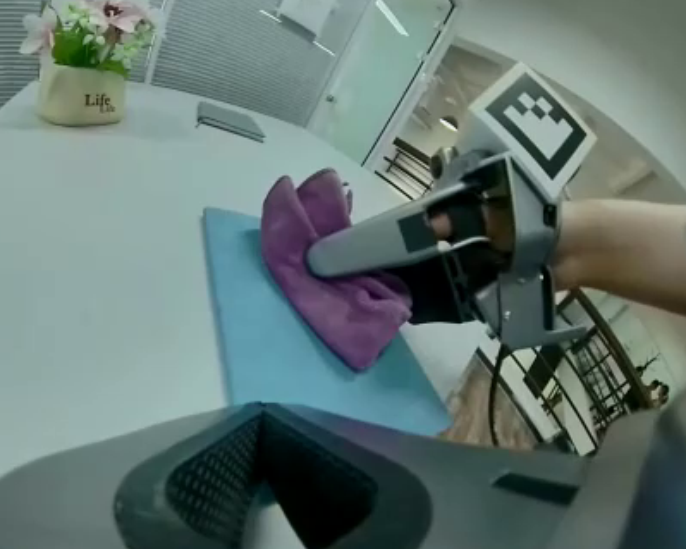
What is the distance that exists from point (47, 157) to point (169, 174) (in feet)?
0.438

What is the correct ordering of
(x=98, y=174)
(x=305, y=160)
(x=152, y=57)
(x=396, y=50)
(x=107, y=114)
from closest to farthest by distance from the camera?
(x=98, y=174) → (x=107, y=114) → (x=305, y=160) → (x=152, y=57) → (x=396, y=50)

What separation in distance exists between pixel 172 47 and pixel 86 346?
1.500 meters

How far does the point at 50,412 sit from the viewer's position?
0.170 ft

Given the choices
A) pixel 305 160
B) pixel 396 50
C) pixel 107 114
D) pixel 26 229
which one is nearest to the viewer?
pixel 26 229

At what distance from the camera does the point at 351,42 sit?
142.8 cm

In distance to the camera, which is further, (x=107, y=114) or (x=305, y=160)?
(x=305, y=160)

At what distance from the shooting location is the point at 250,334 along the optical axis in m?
0.137

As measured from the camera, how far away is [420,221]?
0.482ft

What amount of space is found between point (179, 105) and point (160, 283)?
0.606 m

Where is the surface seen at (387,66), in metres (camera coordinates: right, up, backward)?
(0.464, 1.667, -1.846)

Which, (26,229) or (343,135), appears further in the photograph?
(343,135)

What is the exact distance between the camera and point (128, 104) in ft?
1.085

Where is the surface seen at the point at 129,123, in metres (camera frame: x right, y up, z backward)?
(-0.311, 0.244, -0.273)

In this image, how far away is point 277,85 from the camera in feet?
4.405

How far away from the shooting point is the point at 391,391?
0.565ft

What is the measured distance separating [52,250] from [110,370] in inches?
3.67

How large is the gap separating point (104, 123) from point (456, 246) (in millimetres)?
442

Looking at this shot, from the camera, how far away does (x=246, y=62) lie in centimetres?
112.0

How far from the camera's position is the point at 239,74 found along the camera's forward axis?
45.18 inches

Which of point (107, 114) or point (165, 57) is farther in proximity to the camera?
point (165, 57)

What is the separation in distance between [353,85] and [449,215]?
2169 mm

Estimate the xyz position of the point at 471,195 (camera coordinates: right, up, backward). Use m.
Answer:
(0.077, 0.045, -0.151)
